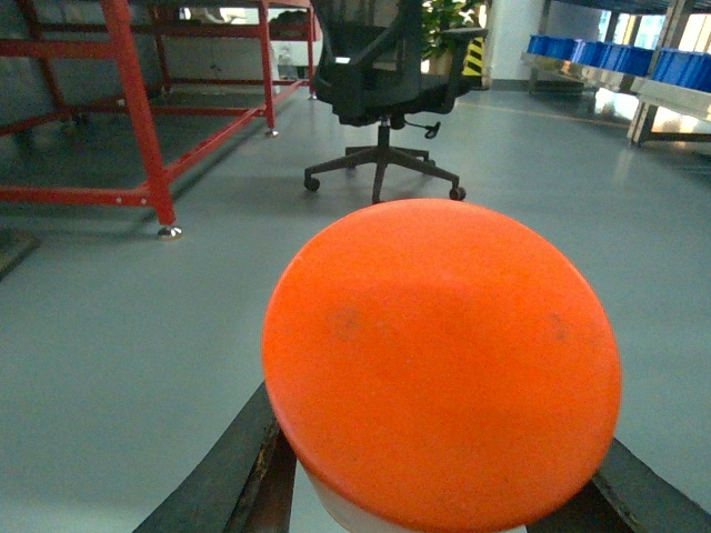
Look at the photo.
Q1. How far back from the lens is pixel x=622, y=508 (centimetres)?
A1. About 6.3 centimeters

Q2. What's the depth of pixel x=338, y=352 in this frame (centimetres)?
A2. About 6.2 centimeters

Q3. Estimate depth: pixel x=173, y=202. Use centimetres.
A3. About 170.9 centimeters

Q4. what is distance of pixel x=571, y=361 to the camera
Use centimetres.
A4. About 6.3 centimeters

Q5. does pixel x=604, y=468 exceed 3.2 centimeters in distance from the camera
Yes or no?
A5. Yes

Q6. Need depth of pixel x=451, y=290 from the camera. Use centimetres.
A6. About 6.2 centimeters

